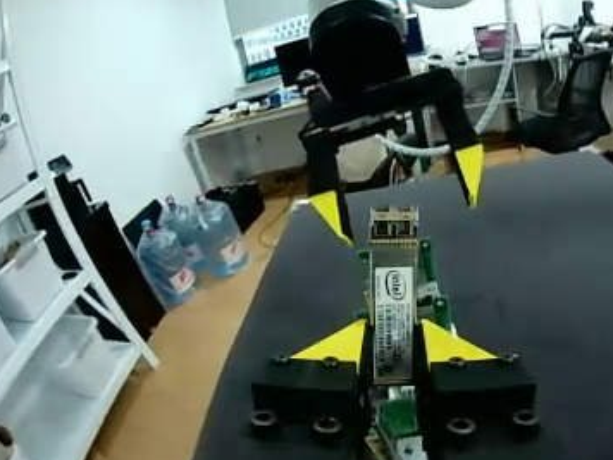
<question>How far is the silver metal cage at (390,281) from me, looking through this camera? In inches, please. Digits only.</question>
<answer>4.2</answer>
<question>Compute the norm of the vector from the surface at (433,102) to the silver metal cage at (390,281). In inches, please. Digits only.</question>
<answer>7.5</answer>
<question>Pick the nearer of the surface at (317,164) and the surface at (229,68).</question>
<answer>surface at (317,164)</answer>
<question>What's the camera's distance to the surface at (462,367)? In inches, please. Digits only.</question>
<answer>3.1</answer>
<question>Say which is more distant from the camera: the surface at (433,102) or the surface at (422,188).</question>
<answer>surface at (422,188)</answer>
<question>How far off is the surface at (166,185) from whoever took this picture? In inches, please. Digits only.</question>
<answer>99.1</answer>
<question>Measure the surface at (229,68) to the surface at (166,185), straight line. In inches, please. Digits only.</question>
<answer>56.5</answer>
